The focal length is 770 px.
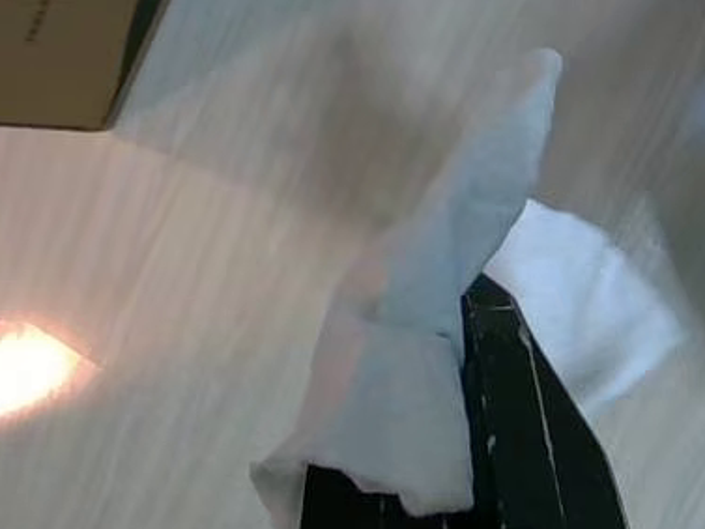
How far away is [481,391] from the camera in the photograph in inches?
2.91

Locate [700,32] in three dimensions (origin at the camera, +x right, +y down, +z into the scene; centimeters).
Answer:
(29.9, -19.9, 63.1)

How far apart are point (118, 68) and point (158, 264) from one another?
0.672ft

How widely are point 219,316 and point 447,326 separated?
2.410ft

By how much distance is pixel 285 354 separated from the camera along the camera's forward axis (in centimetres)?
78.0

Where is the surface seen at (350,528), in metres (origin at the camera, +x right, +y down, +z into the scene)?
(0.000, 0.022, 0.066)

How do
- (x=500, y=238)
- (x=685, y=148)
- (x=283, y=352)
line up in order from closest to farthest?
(x=500, y=238)
(x=685, y=148)
(x=283, y=352)

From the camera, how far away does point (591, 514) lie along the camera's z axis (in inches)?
2.64

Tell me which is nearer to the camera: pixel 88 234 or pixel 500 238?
pixel 500 238

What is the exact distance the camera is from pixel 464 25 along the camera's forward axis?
2.275 feet

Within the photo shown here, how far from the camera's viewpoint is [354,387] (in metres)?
0.073

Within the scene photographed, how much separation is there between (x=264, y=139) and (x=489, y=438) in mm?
717

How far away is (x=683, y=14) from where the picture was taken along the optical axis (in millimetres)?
634

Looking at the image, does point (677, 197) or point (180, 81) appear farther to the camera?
point (180, 81)

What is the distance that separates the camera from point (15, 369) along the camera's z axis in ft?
2.899

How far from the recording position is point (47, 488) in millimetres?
886

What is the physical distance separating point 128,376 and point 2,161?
281mm
